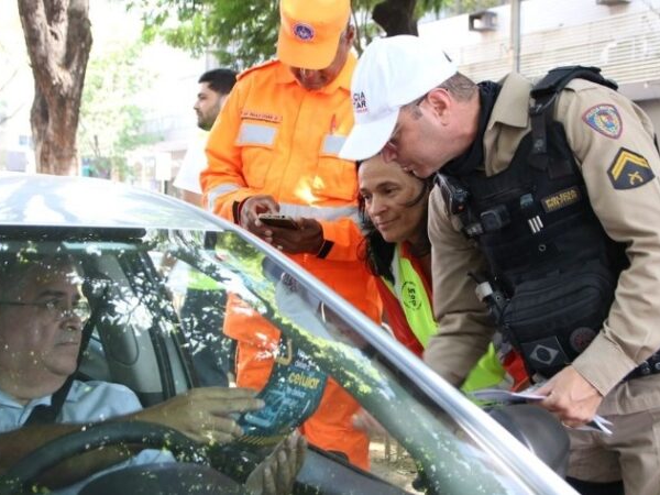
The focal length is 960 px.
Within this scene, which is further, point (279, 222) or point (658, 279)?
point (279, 222)

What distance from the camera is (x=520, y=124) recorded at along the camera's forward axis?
2185 mm

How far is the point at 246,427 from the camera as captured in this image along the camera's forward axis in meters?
1.89

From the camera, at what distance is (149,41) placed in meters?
9.33

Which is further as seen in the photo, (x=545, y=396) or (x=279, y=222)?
(x=279, y=222)

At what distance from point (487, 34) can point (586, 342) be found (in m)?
18.6

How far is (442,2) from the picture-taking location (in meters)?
7.28

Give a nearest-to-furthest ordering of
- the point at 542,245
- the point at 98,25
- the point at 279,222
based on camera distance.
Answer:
the point at 542,245
the point at 279,222
the point at 98,25

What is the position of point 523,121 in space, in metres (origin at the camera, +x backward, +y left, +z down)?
(-2.19, -0.44, -0.29)

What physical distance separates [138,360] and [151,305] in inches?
5.5

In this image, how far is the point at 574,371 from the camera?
2.06m

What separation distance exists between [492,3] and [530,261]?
1881cm

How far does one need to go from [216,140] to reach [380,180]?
36.8 inches

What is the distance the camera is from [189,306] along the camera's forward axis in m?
2.10

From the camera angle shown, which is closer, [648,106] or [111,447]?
[111,447]

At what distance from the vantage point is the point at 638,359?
2.05 metres

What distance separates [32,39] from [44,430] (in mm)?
6164

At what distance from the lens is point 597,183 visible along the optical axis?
2.06 meters

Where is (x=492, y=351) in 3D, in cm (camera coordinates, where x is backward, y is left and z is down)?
(-277, -47, 30)

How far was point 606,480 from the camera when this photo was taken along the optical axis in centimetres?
245

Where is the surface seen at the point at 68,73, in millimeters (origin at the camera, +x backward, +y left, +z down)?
(-7595, 2057, -1373)

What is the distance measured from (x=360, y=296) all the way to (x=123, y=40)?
30.8m

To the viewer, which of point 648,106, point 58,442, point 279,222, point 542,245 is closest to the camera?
point 58,442
